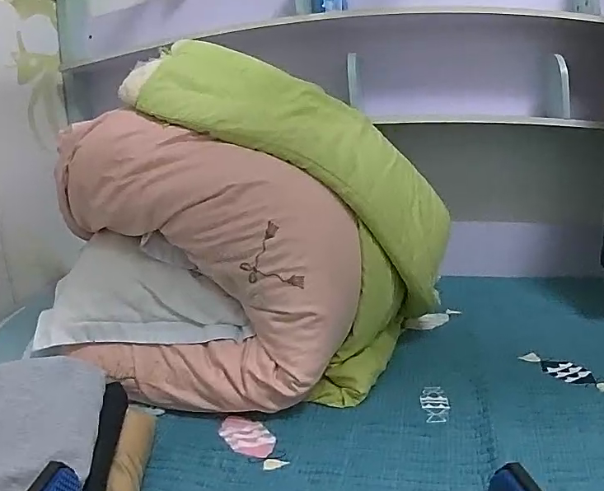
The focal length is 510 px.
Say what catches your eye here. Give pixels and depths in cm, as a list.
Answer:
- tan garment (124, 488): 47.5 cm
- rolled pink-and-green quilt (231, 282): 69.0 cm

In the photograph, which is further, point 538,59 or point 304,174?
point 538,59

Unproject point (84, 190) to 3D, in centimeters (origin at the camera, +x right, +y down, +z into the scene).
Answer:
(-34.4, -9.6, 75.6)

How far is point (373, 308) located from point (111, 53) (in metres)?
0.999

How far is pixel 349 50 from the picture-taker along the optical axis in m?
1.114

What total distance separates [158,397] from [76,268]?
26.1 centimetres

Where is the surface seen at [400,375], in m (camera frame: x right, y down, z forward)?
(0.157, 0.203, 0.775)

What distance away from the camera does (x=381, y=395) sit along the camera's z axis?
725 millimetres

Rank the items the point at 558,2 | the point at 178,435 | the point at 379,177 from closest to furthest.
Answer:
the point at 178,435 < the point at 379,177 < the point at 558,2

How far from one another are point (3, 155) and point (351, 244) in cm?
81.2

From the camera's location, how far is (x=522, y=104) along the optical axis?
1060 mm

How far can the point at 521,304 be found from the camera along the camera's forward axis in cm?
100.7

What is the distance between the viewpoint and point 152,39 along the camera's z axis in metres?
1.206

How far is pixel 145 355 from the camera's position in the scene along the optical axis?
2.296ft

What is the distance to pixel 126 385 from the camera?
69.8cm

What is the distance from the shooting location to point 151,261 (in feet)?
2.462

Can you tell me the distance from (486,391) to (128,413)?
513mm
